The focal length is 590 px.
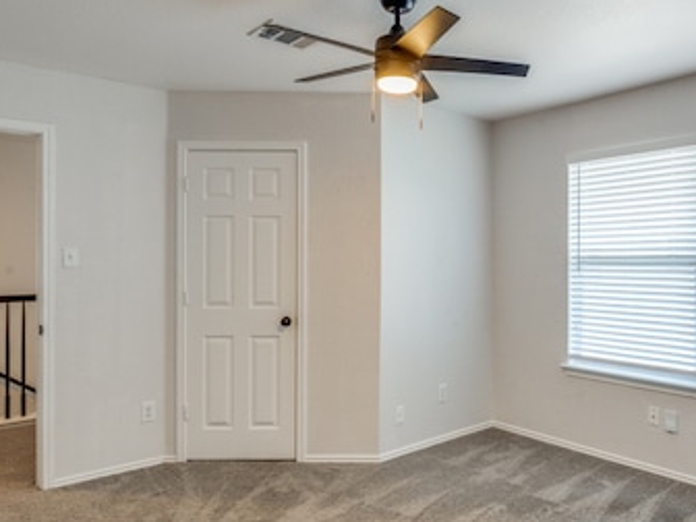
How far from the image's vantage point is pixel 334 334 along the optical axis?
4.05 m

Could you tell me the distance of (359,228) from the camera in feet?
13.2

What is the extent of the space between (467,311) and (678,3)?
267 centimetres

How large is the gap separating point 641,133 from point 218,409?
10.8 ft

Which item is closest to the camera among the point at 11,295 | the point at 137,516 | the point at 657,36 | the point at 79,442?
the point at 657,36

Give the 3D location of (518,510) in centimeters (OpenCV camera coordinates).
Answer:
(93, 134, 308)

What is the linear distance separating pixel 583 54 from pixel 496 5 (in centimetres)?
81

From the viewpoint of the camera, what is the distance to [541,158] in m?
4.22

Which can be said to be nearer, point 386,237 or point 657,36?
point 657,36

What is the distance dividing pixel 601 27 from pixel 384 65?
1.18 metres

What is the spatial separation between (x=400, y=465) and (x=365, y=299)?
1103 mm

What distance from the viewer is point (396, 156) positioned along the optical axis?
13.4ft

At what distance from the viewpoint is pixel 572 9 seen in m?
2.49

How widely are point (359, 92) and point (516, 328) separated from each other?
210 cm

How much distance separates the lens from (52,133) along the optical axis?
383 centimetres

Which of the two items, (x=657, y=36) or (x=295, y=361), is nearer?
(x=657, y=36)

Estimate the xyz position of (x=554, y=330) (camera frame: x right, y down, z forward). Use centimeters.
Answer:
(152, 51, 416)

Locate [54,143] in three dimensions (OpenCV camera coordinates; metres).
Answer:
(-1.66, -0.69, 3.85)

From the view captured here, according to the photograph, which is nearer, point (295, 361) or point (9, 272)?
point (295, 361)

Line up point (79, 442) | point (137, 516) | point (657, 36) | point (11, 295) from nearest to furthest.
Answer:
point (657, 36)
point (137, 516)
point (79, 442)
point (11, 295)

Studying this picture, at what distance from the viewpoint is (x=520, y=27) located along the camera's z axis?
2.72m

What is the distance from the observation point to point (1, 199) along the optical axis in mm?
6237

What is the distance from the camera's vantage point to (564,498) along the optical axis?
10.5 ft
